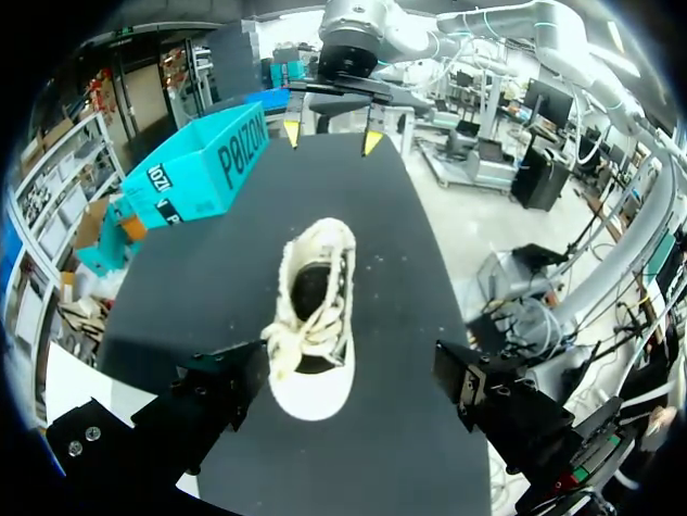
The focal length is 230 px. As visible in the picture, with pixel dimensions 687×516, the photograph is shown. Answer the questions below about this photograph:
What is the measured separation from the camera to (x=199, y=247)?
0.376 m

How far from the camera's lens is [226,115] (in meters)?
0.583

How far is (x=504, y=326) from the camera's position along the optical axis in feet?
2.797

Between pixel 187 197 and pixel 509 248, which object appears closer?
pixel 187 197

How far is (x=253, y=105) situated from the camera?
0.575 meters

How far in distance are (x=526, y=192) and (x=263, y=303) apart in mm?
2265

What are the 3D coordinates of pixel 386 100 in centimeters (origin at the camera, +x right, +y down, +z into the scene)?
(5.7, -21.4, 25.5)

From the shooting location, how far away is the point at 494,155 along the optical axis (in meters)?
1.575

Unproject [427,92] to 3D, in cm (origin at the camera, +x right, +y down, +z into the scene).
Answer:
(134.4, -273.1, 287.2)

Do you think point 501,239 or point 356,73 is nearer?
point 356,73

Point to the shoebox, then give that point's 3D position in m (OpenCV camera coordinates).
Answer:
(198, 165), at (-0.271, -0.173, 0.340)

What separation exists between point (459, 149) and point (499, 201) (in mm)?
659

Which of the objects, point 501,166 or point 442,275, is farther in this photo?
point 501,166

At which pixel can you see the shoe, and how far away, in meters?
(317,313), 0.209 meters

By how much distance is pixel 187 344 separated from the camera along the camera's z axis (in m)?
0.257

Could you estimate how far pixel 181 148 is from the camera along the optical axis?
0.569 metres

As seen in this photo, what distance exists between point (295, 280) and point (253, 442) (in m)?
0.204

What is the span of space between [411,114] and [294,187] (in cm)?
110.1

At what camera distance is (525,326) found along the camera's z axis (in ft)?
2.476
